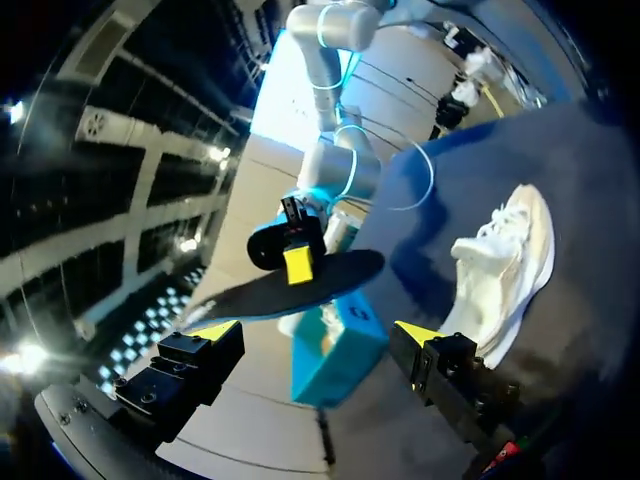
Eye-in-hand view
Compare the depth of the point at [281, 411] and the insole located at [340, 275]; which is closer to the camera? The insole located at [340, 275].
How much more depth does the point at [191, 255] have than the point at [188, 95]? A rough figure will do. 10 feet.
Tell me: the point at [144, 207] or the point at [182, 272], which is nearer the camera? The point at [144, 207].
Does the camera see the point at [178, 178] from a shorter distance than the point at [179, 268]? Yes.
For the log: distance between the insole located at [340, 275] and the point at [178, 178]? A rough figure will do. 19 feet.
